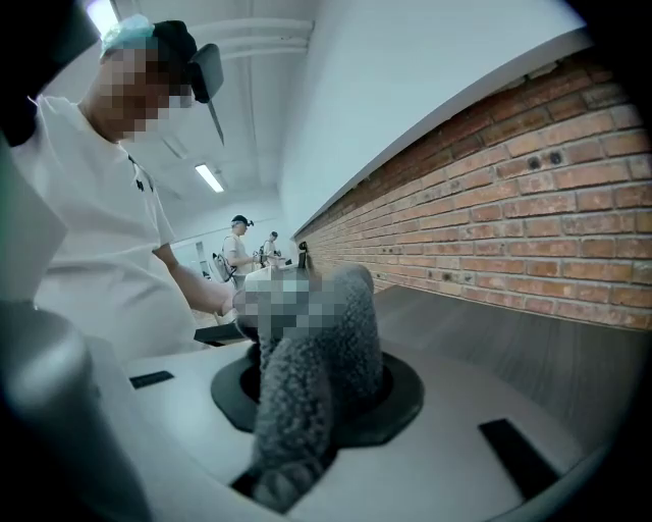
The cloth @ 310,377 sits 0.05 m from the camera.
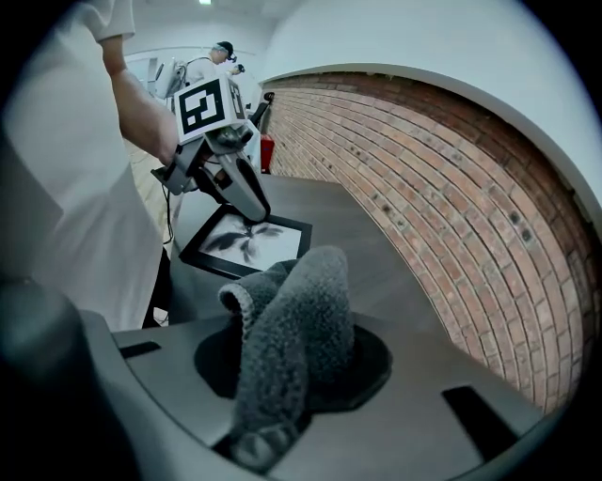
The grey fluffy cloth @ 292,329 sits 0.08 m from the camera.
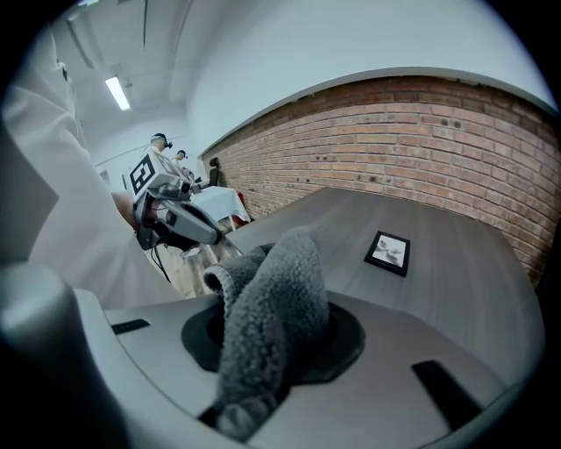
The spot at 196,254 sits 1.66 m from the camera.
